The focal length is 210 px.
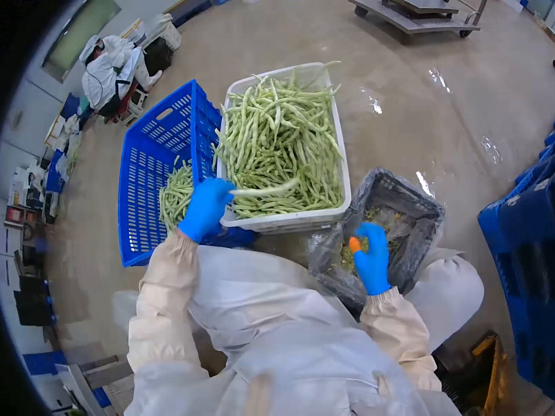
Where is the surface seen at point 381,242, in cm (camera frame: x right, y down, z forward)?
(19.9, 6.6, 37.3)

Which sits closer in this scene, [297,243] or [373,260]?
[373,260]

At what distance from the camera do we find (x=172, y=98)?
2.375 feet

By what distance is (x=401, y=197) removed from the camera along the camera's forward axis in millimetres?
615

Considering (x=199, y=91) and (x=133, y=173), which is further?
(x=133, y=173)

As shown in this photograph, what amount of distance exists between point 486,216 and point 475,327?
1.687 ft

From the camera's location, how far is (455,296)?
0.877ft

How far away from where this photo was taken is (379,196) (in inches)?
27.40

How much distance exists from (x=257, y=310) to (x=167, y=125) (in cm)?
87.4

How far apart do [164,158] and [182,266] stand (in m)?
0.904

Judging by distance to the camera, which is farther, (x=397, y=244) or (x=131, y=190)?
(x=131, y=190)

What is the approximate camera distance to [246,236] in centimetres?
77.0

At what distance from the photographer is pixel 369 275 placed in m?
0.349

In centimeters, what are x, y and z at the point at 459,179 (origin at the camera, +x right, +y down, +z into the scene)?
(72.3, -13.3, 62.3)

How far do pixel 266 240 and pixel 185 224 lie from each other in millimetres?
501

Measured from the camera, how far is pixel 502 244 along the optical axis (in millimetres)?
412

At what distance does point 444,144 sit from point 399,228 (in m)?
0.438

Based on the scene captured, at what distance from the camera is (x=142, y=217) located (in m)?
0.782

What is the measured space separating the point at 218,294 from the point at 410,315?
398 millimetres

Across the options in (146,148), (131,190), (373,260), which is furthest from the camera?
(146,148)

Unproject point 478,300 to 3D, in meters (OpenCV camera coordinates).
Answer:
(0.378, 0.177, 0.239)

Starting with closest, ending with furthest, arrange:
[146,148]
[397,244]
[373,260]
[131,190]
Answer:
[373,260], [397,244], [131,190], [146,148]

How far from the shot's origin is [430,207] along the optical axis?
0.514 meters
